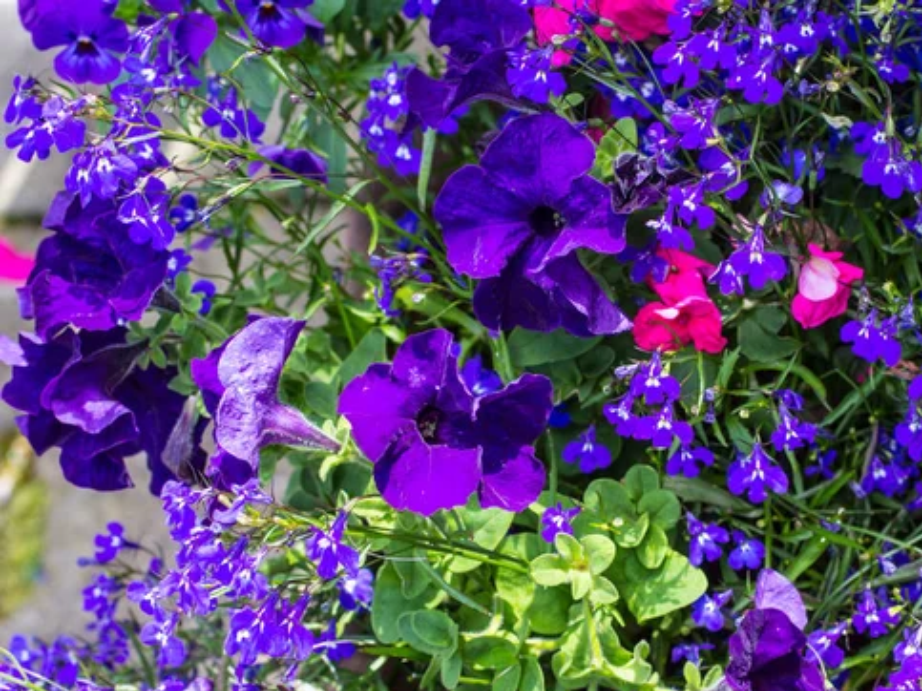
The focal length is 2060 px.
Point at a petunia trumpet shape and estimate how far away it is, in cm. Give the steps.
Position in the image: (533, 230)
Edges: (510, 123), (554, 329)
Span in the image = √((554 - 510)² + (329 - 123)²) = 211 px
Actual span ≈ 7.0 cm
Depth = focal length · actual span / span in the image = 2060 · 7.0 / 211 = 68.3 cm
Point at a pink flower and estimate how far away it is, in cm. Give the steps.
Position in the image: (680, 310)
Edges: (674, 348), (688, 254)
Span in the image = √((688 - 674)² + (348 - 254)²) = 95 px
Actual span ≈ 3.2 cm
Depth = focal length · actual span / span in the image = 2060 · 3.2 / 95 = 69.4 cm
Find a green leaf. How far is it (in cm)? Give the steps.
Position in the image: (546, 346)
Edges: (510, 348), (600, 340)
Span in the image = √((600 - 510)² + (348 - 340)²) = 90 px
Actual span ≈ 3.2 cm
Depth = focal length · actual span / span in the image = 2060 · 3.2 / 90 = 73.2 cm
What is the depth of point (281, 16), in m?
0.737
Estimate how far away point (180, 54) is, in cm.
75.8
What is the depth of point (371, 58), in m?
0.827
